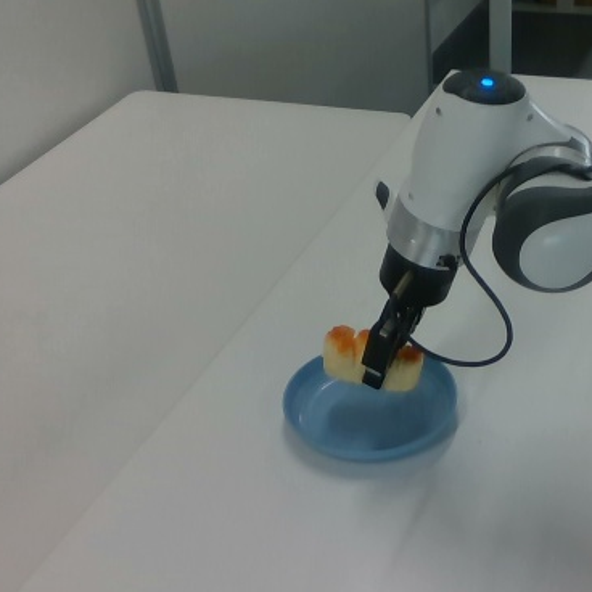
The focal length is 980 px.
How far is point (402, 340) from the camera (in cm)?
100.7
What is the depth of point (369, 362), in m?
1.003
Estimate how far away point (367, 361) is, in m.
1.004
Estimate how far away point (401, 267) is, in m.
0.948
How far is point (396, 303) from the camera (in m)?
0.972
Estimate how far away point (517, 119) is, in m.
0.844
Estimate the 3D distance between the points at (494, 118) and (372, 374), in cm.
32.0
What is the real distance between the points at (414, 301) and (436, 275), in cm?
3.7
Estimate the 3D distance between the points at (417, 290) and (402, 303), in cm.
2.2
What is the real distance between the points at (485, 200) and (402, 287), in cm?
12.1
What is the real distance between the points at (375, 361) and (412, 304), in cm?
7.6
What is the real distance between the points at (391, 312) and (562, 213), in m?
0.244
